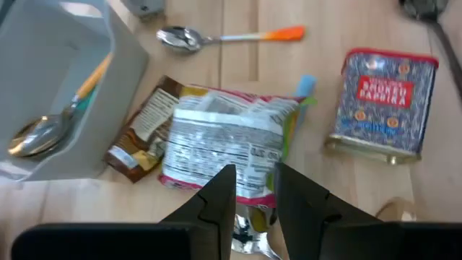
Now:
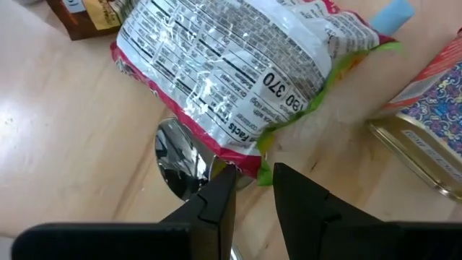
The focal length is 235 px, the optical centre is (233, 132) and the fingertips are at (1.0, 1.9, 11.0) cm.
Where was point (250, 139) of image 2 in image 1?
[261, 186]
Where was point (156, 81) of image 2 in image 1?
[196, 182]
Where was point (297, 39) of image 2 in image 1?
[256, 125]
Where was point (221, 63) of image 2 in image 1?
[227, 156]
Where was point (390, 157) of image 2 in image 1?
[352, 156]
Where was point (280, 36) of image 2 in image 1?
[247, 129]
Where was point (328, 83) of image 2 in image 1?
[285, 136]
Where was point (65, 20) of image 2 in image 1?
[128, 174]
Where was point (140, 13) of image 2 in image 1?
[172, 152]
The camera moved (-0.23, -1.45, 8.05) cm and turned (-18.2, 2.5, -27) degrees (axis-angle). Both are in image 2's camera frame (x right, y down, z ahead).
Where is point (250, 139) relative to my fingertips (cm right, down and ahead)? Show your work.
In image 1: (261, 186)
Lens distortion: small
Corrected for the turn = (261, 186) rotated by (18.2, -2.5, 27) degrees = (241, 117)
Parallax in y = 117 − 139 = -22 px
Pixels from centre = 117 − 132 = -15 px
Depth = (focal length × move down − pixels from centre × move ahead) / parallax = (235 × (-1.45) − (-15) × 8.05) / (-22) = (-340.75 − (-120.75)) / (-22) = -220 / (-22) = 10.0 cm
Right of the camera = (x − centre x) × depth / focal length = (250 − 233) × 10.0 / 235 = 0.7 cm
Down from the camera = (y − centre y) × depth / focal length = (139 − 132) × 10.0 / 235 = 0.3 cm
From the fingertips = (right, down, depth) − fingertips = (0.7, 0.3, 10.0) − (1.0, 1.9, 11.0) = (-0.3, -1.6, -1.0) cm
Would closing now pinch that exact spot? no
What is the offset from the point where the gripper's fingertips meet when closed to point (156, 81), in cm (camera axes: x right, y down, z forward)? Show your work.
In image 1: (196, 182)
Lens distortion: small
Corrected for the turn = (196, 182) rotated by (18.2, -2.5, 27) degrees = (185, 85)
Parallax in x = 185 − 156 = 29 px
Pixels from centre = 185 − 233 = -48 px
Depth = (focal length × move right − pixels from centre × move ahead) / parallax = (235 × (-0.23) − (-48) × 8.05) / 29 = (-54.05 − (-386.4)) / 29 = 332.35 / 29 = 11.5 cm
Right of the camera = (x − centre x) × depth / focal length = (156 − 233) × 11.5 / 235 = -3.8 cm
Down from the camera = (y − centre y) × depth / focal length = (81 − 132) × 11.5 / 235 = -2.5 cm
From the fingertips = (right, down, depth) − fingertips = (-3.8, -2.5, 11.5) − (1.0, 1.9, 11.0) = (-4.8, -4.4, 0.5) cm
Would closing now pinch that exact spot? no
